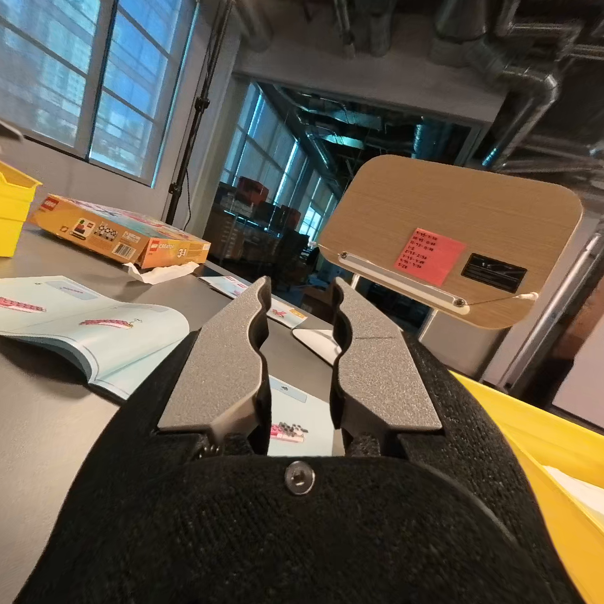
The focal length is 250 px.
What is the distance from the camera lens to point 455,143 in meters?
3.421

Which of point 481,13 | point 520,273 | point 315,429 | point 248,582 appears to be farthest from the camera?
point 481,13

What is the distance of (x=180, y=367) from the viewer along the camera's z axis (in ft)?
0.260

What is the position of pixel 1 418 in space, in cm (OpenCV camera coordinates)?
(-17.5, 6.8, 14.8)

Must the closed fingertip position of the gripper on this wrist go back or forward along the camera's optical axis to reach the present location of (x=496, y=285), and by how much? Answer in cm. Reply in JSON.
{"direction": "forward", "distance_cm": 20.5}

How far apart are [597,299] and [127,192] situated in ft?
15.368

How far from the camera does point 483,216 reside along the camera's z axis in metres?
0.389

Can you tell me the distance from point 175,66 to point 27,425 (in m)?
4.104

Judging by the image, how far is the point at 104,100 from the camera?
2.484 metres

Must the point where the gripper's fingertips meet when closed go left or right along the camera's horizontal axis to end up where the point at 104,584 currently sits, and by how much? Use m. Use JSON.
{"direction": "left", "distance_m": 0.029}

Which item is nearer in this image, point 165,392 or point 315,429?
point 165,392

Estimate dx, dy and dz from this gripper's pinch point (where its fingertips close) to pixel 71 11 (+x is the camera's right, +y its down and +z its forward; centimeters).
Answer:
(-188.4, -236.5, 192.1)

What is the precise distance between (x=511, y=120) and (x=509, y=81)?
1.469 ft

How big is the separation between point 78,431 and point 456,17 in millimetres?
3175

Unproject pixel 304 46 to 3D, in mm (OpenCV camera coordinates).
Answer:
(22, -2766, 2745)

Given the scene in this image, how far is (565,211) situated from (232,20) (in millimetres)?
4091

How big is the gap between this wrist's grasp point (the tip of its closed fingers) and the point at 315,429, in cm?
16.4

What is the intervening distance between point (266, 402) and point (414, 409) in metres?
0.043

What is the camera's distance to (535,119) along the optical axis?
219.9 cm

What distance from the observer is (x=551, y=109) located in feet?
8.182

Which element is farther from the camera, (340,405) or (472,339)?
(472,339)

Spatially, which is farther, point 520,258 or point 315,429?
point 520,258

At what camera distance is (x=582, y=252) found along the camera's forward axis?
328.3 cm

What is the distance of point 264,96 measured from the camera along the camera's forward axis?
13.649 feet

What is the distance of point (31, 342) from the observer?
0.193 metres

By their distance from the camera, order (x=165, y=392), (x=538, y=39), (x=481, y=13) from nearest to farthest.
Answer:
(x=165, y=392), (x=481, y=13), (x=538, y=39)

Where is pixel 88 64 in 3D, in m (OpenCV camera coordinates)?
(-1.925, -2.146, 2.288)
